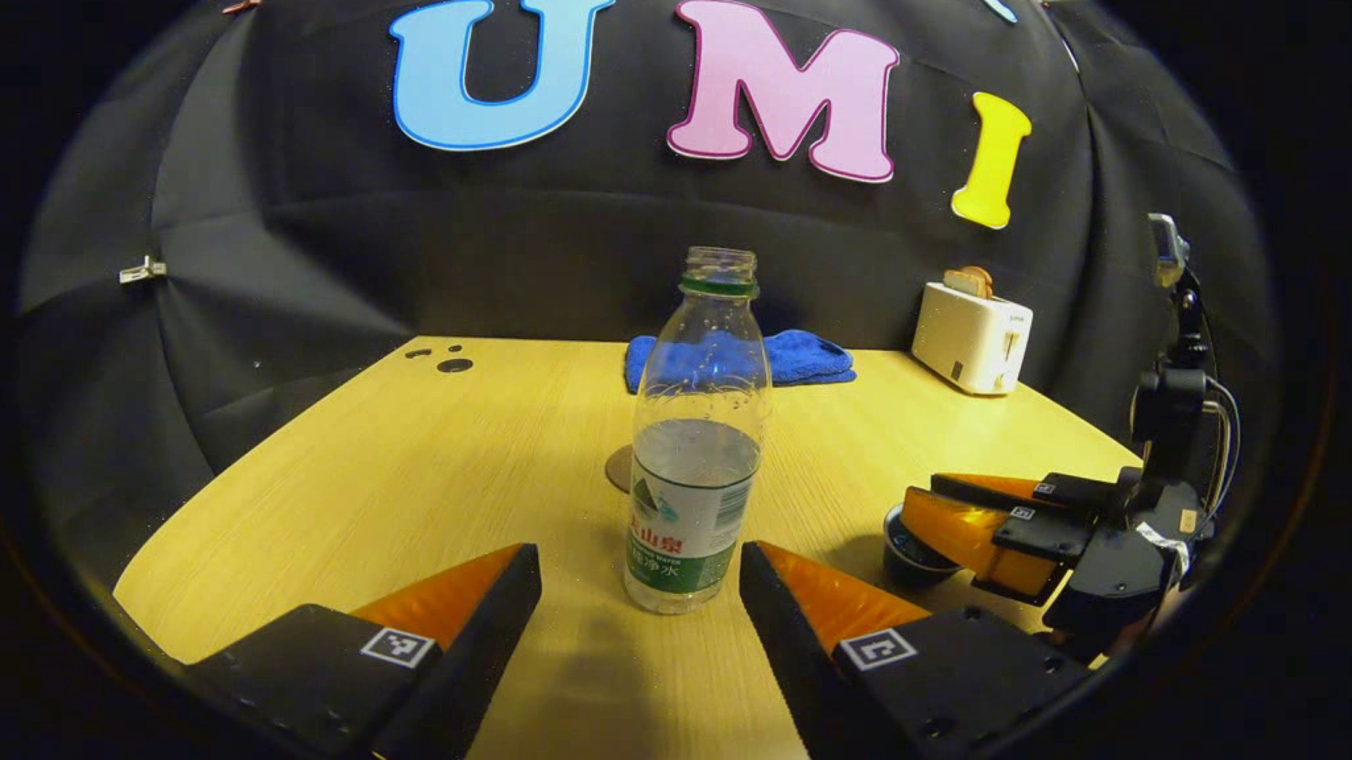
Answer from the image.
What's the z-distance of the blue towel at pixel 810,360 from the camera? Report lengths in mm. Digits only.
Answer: 565
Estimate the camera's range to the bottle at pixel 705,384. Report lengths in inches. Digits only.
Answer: 6.4
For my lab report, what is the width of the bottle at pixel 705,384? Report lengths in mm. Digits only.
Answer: 57
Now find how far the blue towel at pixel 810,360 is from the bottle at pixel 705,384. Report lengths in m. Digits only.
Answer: 0.463
